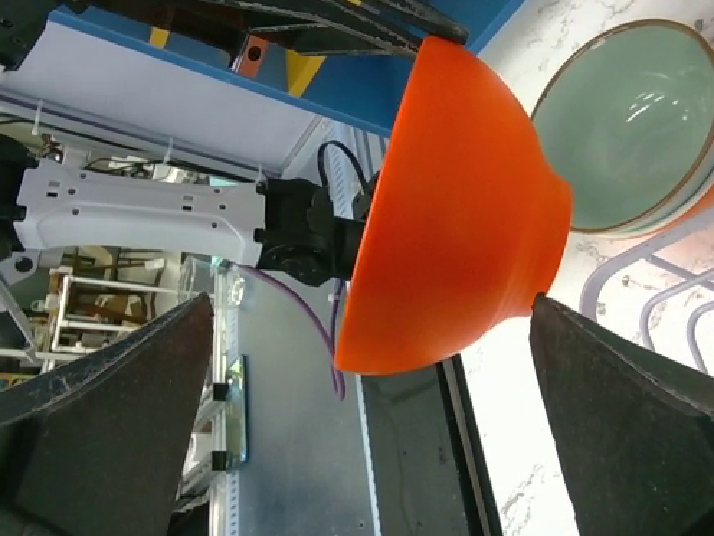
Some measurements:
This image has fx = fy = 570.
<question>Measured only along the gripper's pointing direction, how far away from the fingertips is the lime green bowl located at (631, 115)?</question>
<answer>Approx. 19 centimeters</answer>
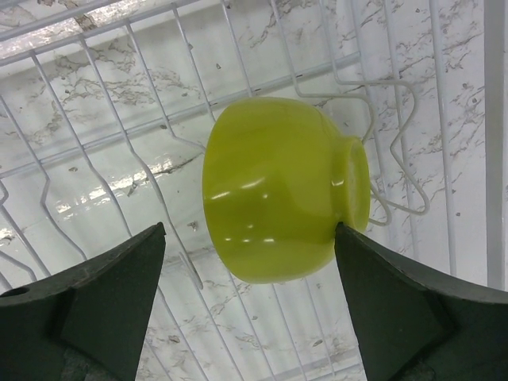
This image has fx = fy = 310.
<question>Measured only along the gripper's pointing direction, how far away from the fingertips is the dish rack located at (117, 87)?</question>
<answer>Approx. 12 centimeters</answer>
